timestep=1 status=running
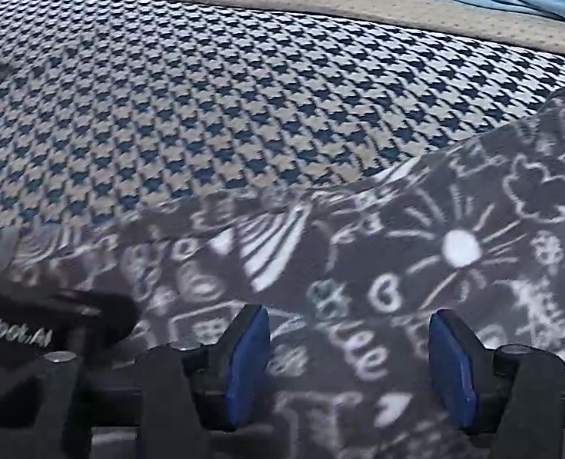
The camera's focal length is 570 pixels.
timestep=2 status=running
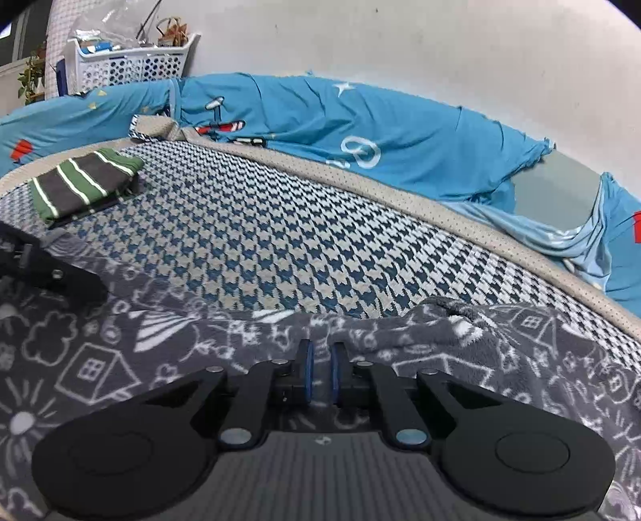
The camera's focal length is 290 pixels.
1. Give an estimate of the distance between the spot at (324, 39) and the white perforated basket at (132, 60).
Around 55.2 cm, point to point.
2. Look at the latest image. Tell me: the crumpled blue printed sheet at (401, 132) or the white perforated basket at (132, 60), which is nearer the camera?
That would be the crumpled blue printed sheet.
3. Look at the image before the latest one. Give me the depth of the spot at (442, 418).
I'd say 16.3 cm.
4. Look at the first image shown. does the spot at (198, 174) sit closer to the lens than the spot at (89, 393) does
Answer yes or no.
no
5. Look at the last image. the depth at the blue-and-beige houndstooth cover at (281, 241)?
Roughly 30.9 cm from the viewpoint.
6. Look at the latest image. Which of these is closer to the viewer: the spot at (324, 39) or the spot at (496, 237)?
The spot at (496, 237) is in front.
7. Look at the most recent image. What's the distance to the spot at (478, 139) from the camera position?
It's 35.3 cm away.
